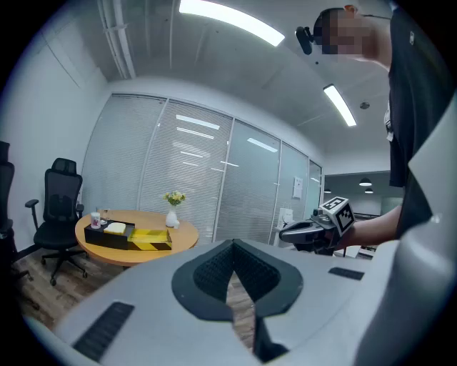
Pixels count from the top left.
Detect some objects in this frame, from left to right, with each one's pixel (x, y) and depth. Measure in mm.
yellow black box: [138, 239]; 505 mm
white flower vase: [171, 221]; 856 mm
yellow flower bouquet: [175, 198]; 914 mm

